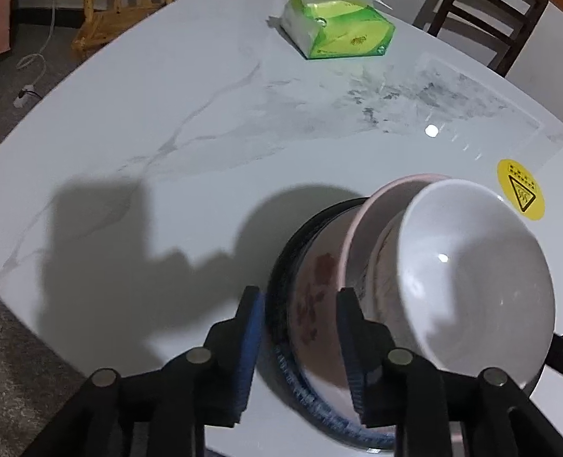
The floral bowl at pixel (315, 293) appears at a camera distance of 20.1 centimeters.
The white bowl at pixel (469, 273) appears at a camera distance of 17.5 centimeters.
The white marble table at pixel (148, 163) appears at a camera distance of 26.9 centimeters.
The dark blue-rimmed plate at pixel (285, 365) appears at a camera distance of 18.5 centimeters.
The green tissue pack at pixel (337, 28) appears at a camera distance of 34.4 centimeters.
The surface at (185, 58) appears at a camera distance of 34.3 centimeters.
